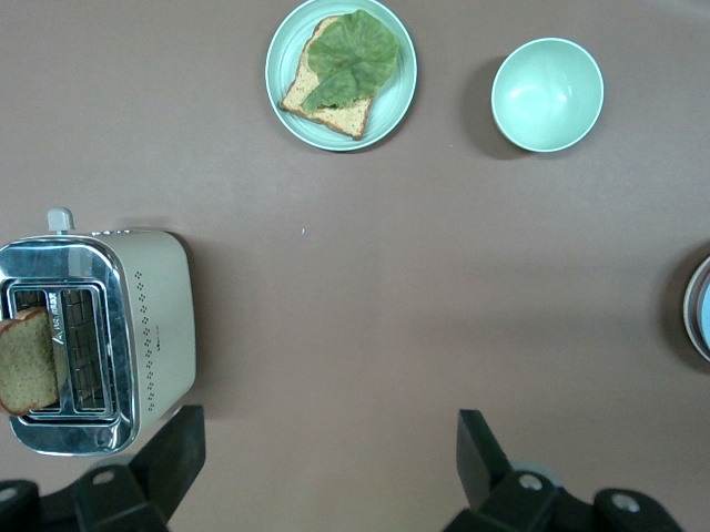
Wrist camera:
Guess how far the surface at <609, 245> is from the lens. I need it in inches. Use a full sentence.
The surface at <609, 245> is at a depth of 23.3 inches.
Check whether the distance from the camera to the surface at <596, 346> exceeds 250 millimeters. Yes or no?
yes
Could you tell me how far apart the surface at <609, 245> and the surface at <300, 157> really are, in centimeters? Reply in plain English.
Straight-line distance, the surface at <609, 245> to the surface at <300, 157>: 44.6 centimeters.
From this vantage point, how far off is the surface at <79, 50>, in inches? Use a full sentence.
The surface at <79, 50> appears at a camera distance of 23.3 inches.
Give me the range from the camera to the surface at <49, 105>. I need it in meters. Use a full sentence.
Along the camera's viewing axis, the surface at <49, 105> is 0.604 meters out.
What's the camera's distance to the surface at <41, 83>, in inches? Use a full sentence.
The camera sees the surface at <41, 83> at a depth of 23.6 inches.
